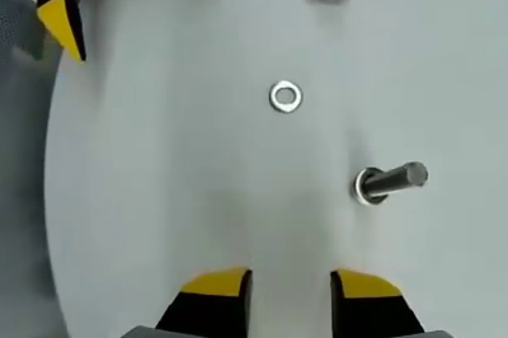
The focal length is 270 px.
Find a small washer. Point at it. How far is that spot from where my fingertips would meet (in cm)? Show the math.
Where the fingertips would meet: pixel (287, 278), depth ≈ 12.5 cm
Small washer: pixel (286, 107), depth ≈ 15.1 cm
Ahead = object depth − fingertip depth = 15.1 − 12.5 = 2.6 cm
Right of the fingertips ≈ 0.0 cm
Down from the fingertips ≈ -8.9 cm
Distance = √(ahead² + right² + down²) = √(2.6² + 0.0² + (-8.9)²) = 9.3 cm
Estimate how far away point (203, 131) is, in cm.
14.9
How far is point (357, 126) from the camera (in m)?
0.150
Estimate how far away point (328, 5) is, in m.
0.167
